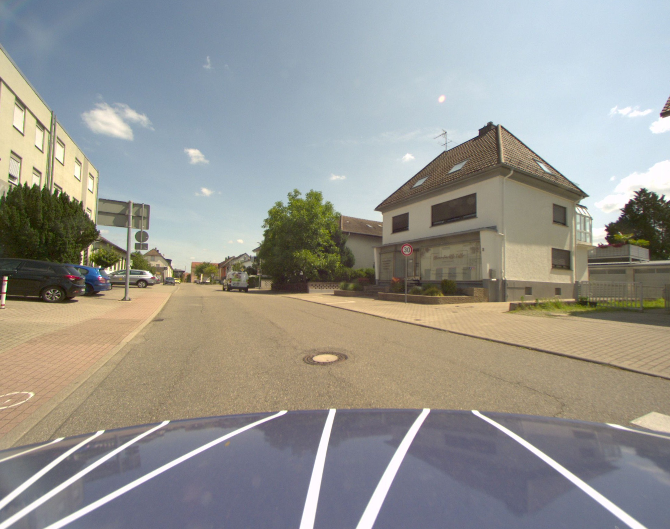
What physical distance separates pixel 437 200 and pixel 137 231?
17709 mm

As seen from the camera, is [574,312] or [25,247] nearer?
[574,312]

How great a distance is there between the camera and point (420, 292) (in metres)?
14.4

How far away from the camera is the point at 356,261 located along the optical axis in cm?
3039

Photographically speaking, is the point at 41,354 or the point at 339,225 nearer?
the point at 41,354

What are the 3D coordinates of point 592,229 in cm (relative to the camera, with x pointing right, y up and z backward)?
(1902, 256, -2061)

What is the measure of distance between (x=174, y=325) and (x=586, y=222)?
26.5 meters

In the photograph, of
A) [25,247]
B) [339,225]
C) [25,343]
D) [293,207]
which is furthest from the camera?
[339,225]

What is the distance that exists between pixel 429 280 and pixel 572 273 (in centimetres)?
988

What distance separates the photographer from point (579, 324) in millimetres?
7869

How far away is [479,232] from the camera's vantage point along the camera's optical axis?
14.9 metres

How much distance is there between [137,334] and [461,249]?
1605 centimetres

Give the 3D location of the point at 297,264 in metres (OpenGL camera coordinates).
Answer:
(-3.21, 0.00, -24.13)

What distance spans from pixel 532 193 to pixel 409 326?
14258mm

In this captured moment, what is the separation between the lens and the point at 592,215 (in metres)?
21.1

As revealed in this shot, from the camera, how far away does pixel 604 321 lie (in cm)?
844

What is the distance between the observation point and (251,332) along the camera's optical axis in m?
7.71

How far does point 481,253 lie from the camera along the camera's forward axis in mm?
15403

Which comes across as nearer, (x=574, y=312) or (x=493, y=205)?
(x=574, y=312)

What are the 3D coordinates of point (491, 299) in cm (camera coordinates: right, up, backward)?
(839, -188, -1479)

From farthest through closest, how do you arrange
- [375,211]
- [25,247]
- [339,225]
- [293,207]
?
[339,225] → [293,207] → [375,211] → [25,247]

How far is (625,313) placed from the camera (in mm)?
11136

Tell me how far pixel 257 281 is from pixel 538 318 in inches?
1496
